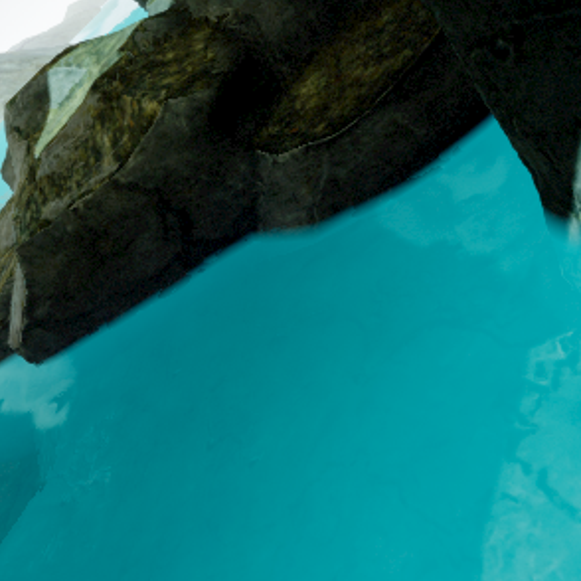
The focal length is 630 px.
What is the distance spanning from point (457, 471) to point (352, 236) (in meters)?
2.57

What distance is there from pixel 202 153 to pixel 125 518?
2.92 m

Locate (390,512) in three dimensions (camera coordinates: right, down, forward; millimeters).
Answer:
(518, 1182, 3509)

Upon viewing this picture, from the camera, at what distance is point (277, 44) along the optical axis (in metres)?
5.44

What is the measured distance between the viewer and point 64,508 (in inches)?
208

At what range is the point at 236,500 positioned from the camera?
4.20 meters

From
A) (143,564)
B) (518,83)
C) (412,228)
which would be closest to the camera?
(518,83)

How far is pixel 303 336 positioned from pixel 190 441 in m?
1.19

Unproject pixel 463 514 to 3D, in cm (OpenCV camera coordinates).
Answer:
(85, 111, 329)

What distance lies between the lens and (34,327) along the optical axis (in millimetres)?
6161

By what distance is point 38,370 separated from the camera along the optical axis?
7.26 metres

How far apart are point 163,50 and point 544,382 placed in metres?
4.46

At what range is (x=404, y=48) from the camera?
176 inches

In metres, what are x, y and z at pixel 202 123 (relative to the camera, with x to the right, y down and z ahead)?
(-0.73, -1.37, 5.06)

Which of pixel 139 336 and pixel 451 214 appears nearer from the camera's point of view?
pixel 451 214

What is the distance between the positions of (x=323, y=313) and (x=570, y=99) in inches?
106

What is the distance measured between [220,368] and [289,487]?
1.60m

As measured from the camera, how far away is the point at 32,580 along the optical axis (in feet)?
15.4

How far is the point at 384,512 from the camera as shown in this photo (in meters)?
3.53

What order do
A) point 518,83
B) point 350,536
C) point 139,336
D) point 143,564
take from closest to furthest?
point 518,83
point 350,536
point 143,564
point 139,336

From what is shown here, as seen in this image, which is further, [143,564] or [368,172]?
[368,172]

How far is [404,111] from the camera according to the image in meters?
4.43

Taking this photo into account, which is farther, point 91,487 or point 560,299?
point 91,487
